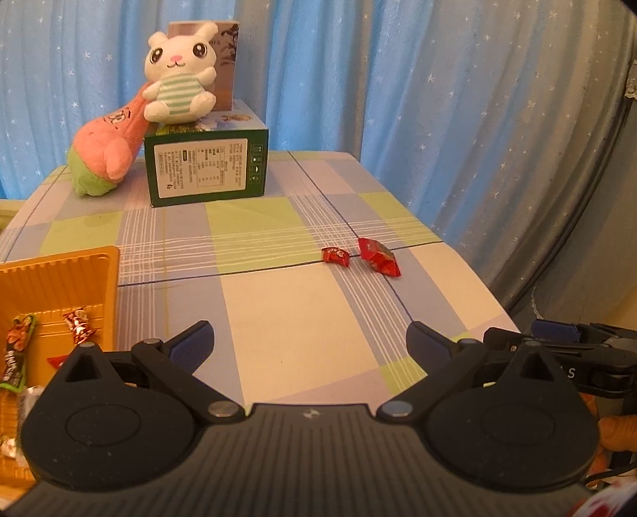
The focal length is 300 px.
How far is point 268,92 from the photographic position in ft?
2.252

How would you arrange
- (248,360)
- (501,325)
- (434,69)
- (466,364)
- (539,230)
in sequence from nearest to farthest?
1. (466,364)
2. (248,360)
3. (501,325)
4. (434,69)
5. (539,230)

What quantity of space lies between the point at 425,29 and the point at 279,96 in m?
0.457

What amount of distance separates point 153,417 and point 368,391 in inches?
10.54

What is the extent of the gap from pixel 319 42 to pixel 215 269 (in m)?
0.658

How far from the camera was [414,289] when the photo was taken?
1.322 ft

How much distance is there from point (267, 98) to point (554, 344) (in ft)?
2.554

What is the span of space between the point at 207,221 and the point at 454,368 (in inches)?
17.04

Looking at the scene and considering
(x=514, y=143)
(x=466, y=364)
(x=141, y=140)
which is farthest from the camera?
(x=514, y=143)

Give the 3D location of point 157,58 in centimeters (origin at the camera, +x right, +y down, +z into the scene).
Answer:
(-24.5, -31.1, 35.6)

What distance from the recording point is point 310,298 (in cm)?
36.7

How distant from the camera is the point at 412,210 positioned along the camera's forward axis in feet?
3.081

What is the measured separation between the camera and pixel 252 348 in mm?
298

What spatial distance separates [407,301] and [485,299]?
0.481ft

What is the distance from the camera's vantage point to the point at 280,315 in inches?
13.31

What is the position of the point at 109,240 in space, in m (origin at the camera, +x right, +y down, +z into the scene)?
(-0.304, -0.017, 0.376)

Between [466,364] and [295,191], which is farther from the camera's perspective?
[295,191]

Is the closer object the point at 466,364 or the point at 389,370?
the point at 466,364

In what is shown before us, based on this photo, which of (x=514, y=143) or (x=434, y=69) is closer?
(x=434, y=69)

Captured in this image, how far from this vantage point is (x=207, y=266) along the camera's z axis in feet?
1.233

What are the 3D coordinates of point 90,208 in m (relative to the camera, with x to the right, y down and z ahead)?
(-0.395, -0.077, 0.425)

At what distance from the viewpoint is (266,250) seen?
16.53 inches

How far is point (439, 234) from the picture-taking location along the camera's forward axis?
3.603ft
